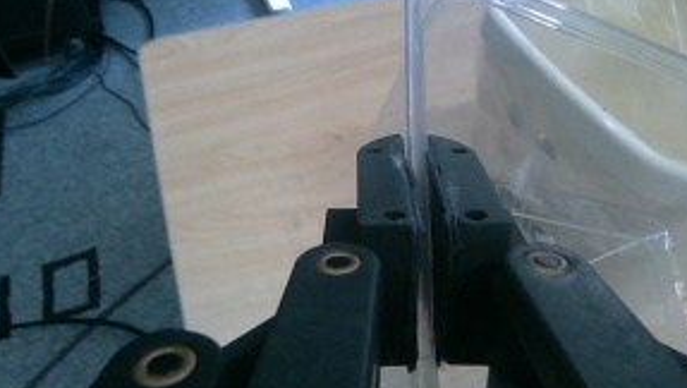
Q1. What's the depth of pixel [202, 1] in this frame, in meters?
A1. 1.763 meters.

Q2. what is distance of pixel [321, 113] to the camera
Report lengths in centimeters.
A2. 44.4 centimeters.

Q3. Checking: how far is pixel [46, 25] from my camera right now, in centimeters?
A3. 133.0 centimeters.

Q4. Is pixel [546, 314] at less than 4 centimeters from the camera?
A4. Nope.

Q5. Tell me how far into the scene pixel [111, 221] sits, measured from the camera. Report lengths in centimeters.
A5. 115.9 centimeters.

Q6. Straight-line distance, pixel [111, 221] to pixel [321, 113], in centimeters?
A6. 87.5 centimeters.

